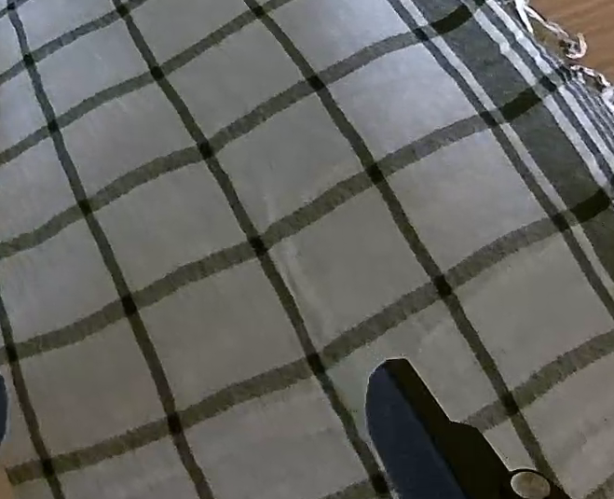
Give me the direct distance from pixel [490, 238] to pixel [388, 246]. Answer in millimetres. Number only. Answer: 43
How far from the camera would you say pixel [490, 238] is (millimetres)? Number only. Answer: 229
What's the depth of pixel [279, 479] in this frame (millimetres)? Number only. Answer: 206
